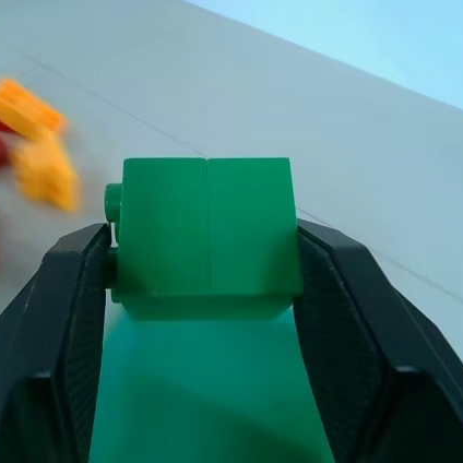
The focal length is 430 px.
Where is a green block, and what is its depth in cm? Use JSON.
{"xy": [206, 227], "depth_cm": 9.1}
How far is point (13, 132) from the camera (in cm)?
32.0
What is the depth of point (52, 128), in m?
0.307
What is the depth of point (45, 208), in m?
0.279
